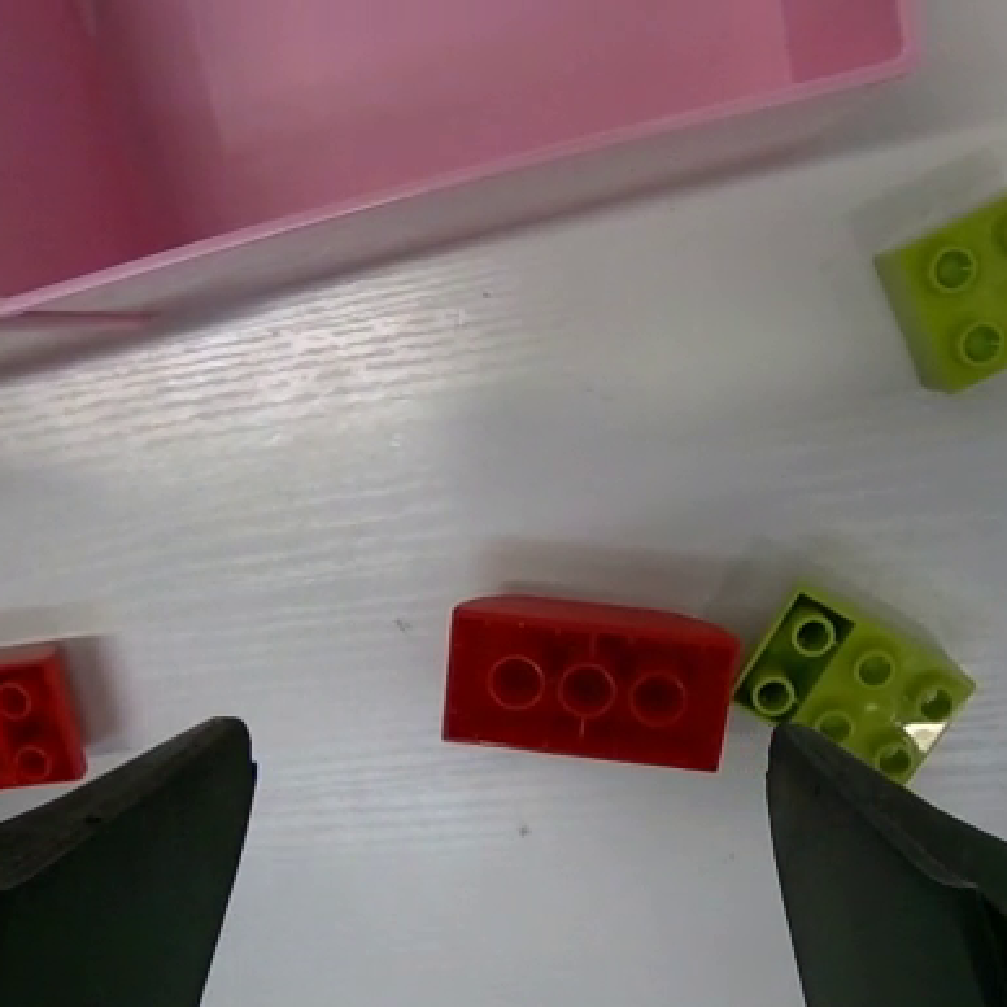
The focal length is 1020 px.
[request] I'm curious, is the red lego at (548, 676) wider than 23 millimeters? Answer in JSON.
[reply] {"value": true}
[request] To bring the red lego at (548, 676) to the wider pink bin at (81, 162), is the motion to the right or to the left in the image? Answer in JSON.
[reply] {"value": "left"}
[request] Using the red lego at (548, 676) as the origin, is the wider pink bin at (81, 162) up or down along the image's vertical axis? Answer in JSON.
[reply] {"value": "up"}
